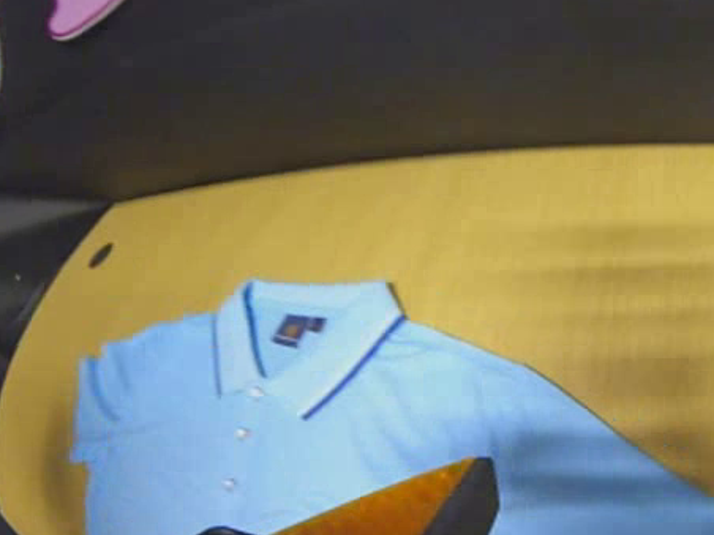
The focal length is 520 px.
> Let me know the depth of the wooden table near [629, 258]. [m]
The wooden table near [629, 258] is at a depth of 0.320 m.
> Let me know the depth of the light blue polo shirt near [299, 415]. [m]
The light blue polo shirt near [299, 415] is at a depth of 0.355 m.
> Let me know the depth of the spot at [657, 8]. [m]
The spot at [657, 8] is at a depth of 0.245 m.
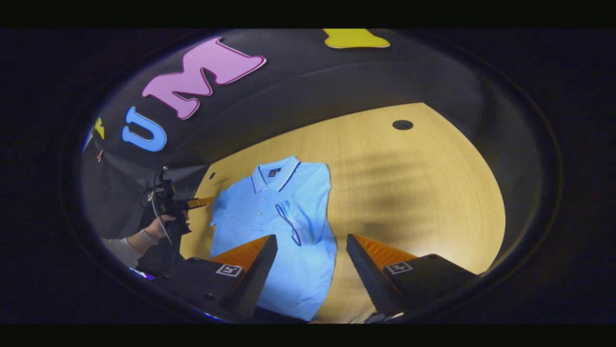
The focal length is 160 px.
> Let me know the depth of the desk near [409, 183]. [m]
The desk near [409, 183] is at a depth of 0.266 m.
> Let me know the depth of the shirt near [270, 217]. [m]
The shirt near [270, 217] is at a depth of 0.381 m.
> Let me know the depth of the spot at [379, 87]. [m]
The spot at [379, 87] is at a depth of 0.361 m.
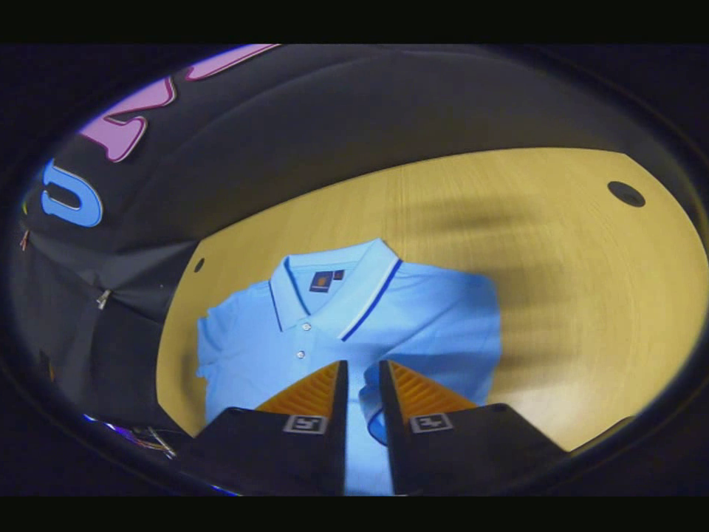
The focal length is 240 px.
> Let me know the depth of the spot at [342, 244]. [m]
The spot at [342, 244] is at a depth of 0.328 m.
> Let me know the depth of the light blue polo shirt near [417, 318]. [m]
The light blue polo shirt near [417, 318] is at a depth of 0.208 m.
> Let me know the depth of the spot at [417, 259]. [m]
The spot at [417, 259] is at a depth of 0.252 m.
